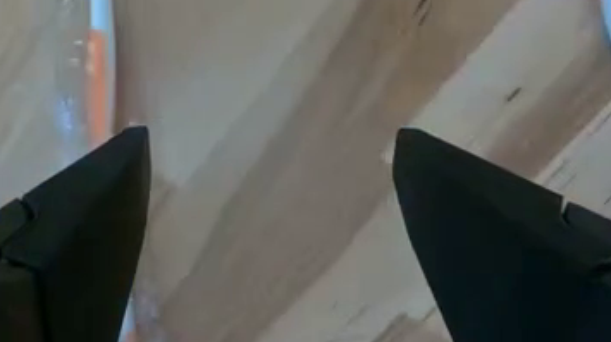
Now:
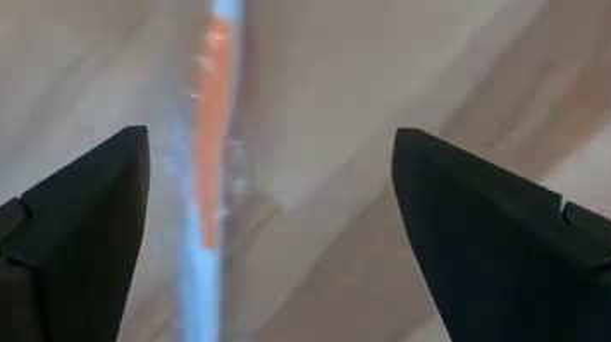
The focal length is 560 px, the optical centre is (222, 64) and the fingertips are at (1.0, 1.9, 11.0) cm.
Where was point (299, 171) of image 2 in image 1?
[185, 153]
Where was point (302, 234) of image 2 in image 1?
[194, 209]
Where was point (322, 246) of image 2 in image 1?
[214, 218]
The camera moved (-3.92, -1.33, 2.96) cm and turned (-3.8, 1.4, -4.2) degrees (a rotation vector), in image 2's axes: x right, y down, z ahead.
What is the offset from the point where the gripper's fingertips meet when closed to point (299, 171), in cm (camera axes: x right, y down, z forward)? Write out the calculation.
Match in image 1: (185, 153)
Lens distortion: small
Without the rotation = (185, 153) rotated by (3.8, -1.4, 4.2) degrees = (167, 112)
Shift in x = 167 - 299 = -132 px
Pixels from centre = 167 - 222 = -55 px
Depth = (focal length · move right - pixels from centre · move ahead) / shift = (560 · (-3.92) - (-55) · 2.96) / (-132) = (-2195.2 - (-162.8)) / (-132) = -2032.4 / (-132) = 15.4 cm
Right of the camera = (x - centre x) · depth / focal length = (299 - 222) · 15.4 / 560 = 2.1 cm
Down from the camera = (y - centre y) · depth / focal length = (171 - 64) · 15.4 / 560 = 2.9 cm
Offset = (right, down, depth) - fingertips = (2.1, 2.9, 15.4) - (1.0, 1.9, 11.0) = (1.1, 1.0, 4.4) cm
Between the fingers? no
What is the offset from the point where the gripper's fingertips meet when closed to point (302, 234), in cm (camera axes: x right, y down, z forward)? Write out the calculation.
Match in image 1: (194, 209)
Lens distortion: small
Without the rotation = (194, 209) rotated by (3.8, -1.4, 4.2) degrees = (172, 167)
Shift in x = 172 - 302 = -130 px
Pixels from centre = 172 - 222 = -50 px
Depth = (focal length · move right - pixels from centre · move ahead) / shift = (560 · (-3.92) - (-50) · 2.96) / (-130) = (-2195.2 - (-148)) / (-130) = -2047.2 / (-130) = 15.7 cm
Right of the camera = (x - centre x) · depth / focal length = (302 - 222) · 15.7 / 560 = 2.2 cm
Down from the camera = (y - centre y) · depth / focal length = (234 - 64) · 15.7 / 560 = 4.8 cm
Offset = (right, down, depth) - fingertips = (2.2, 4.8, 15.7) - (1.0, 1.9, 11.0) = (1.2, 2.9, 4.7) cm
Between the fingers? no
